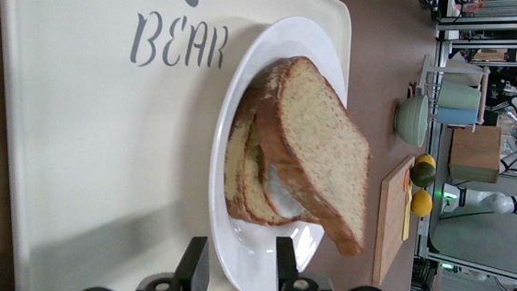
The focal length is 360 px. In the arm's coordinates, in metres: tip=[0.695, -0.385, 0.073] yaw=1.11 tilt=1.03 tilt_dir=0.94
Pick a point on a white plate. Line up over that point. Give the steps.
White plate: pixel (246, 245)
Spot straight below the gripper: (139, 220)
Offset right in the picture ≈ 0.066 m
Offset up in the picture ≈ -0.043 m
Picture right, in the arm's axes = (cos(yaw), sin(yaw)) = (cos(1.11), sin(1.11)) = (0.445, 0.896)
Picture up, in the arm's axes = (-sin(yaw), cos(yaw)) = (-0.896, 0.445)
Move = offset right × picture right + offset up × picture up = 0.066 × (0.445, 0.896) + (-0.043) × (-0.896, 0.445) = (0.068, 0.040) m
Goal = tip + move = (0.695, -0.385) + (0.068, 0.040) = (0.763, -0.345) m
Length of the move = √(0.068² + 0.040²) = 0.079 m
Lined up before the move (within 0.02 m)? 0.079 ≥ 0.02, so no
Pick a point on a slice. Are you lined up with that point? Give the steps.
Slice: pixel (317, 150)
Spot straight below the gripper: (139, 220)
Offset right in the picture ≈ 0.111 m
Offset up in the picture ≈ 0.019 m
Picture right, in the arm's axes = (cos(yaw), sin(yaw)) = (cos(1.11), sin(1.11)) = (0.445, 0.896)
Picture up, in the arm's axes = (-sin(yaw), cos(yaw)) = (-0.896, 0.445)
Move = offset right × picture right + offset up × picture up = 0.111 × (0.445, 0.896) + 0.019 × (-0.896, 0.445) = (0.032, 0.108) m
Goal = tip + move = (0.695, -0.385) + (0.032, 0.108) = (0.727, -0.277) m
Length of the move = √(0.032² + 0.108²) = 0.113 m
Lined up (within 0.02 m)? 0.113 ≥ 0.02, so no
